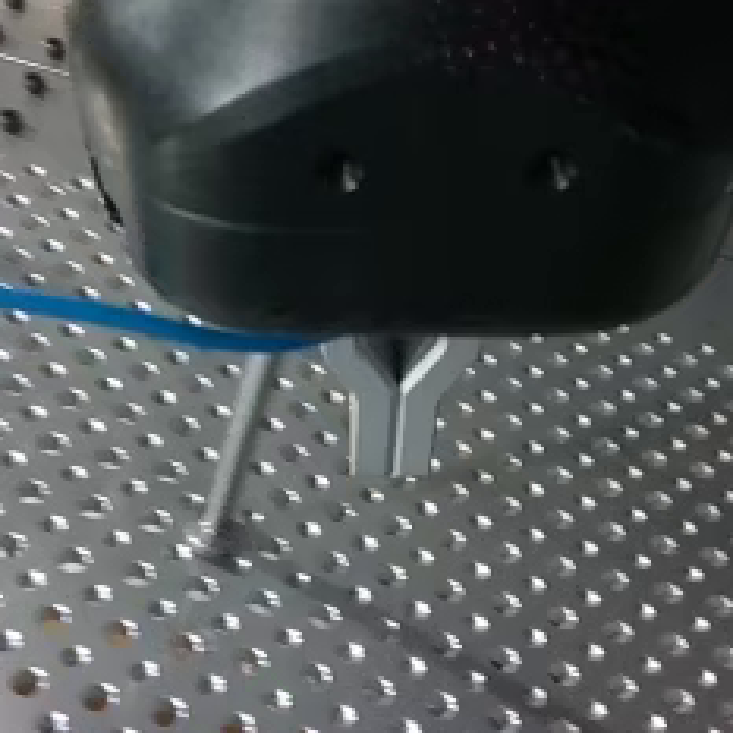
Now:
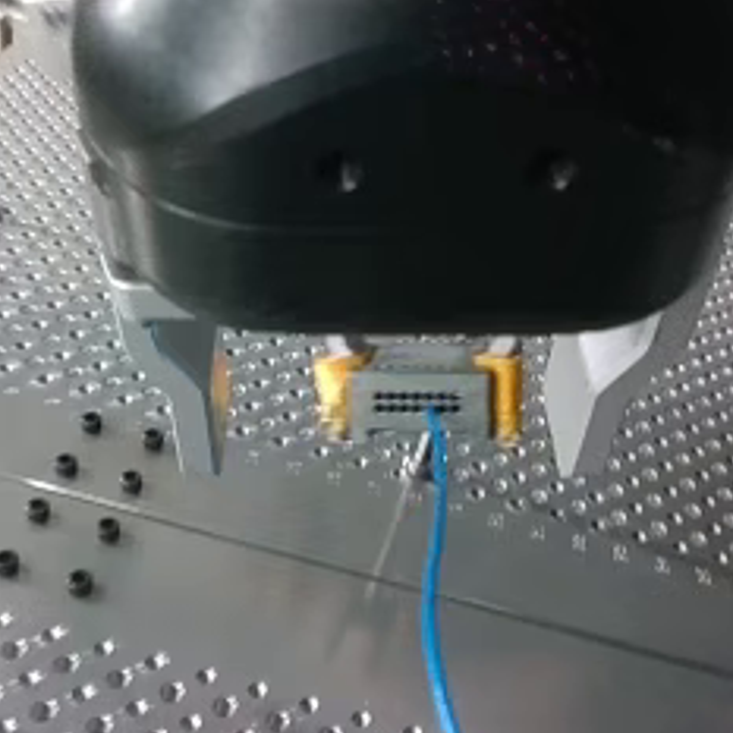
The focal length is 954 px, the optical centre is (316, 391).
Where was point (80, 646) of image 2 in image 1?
[13, 168]
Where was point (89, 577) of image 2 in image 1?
[18, 115]
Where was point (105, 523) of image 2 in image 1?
[30, 77]
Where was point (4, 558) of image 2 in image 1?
out of view
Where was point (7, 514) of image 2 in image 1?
out of view
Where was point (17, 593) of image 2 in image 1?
out of view
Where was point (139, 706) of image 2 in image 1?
[69, 213]
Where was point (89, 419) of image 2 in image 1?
out of view
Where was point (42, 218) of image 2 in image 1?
out of view
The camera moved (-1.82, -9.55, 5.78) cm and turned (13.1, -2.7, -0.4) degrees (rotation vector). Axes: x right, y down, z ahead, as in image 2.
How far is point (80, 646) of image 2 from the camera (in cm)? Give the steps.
Match in image 1: (13, 168)
Lens distortion: small
With the camera's turn undone = (13, 168) rotated by (-13.1, 2.7, 0.4) degrees = (70, 390)
Shift in y = 390 - 646 = -256 px
Pixels from centre = 390 - 391 = -1 px
Depth = (focal length · move down - pixels from centre · move ahead) / shift = (954 · (-9.55) - (-1) · 5.78) / (-256) = (-9110.7 - (-5.78)) / (-256) = -9104.92 / (-256) = 35.6 cm
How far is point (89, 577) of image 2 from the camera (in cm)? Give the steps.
Match in image 1: (18, 115)
Lens distortion: small
With the camera's turn undone = (18, 115) rotated by (-13.1, 2.7, 0.4) degrees = (78, 341)
Shift in y = 341 - 577 = -236 px
Pixels from centre = 341 - 391 = -50 px
Depth = (focal length · move down - pixels from centre · move ahead) / shift = (954 · (-9.55) - (-50) · 5.78) / (-236) = (-9110.7 - (-289)) / (-236) = -8821.7 / (-236) = 37.4 cm
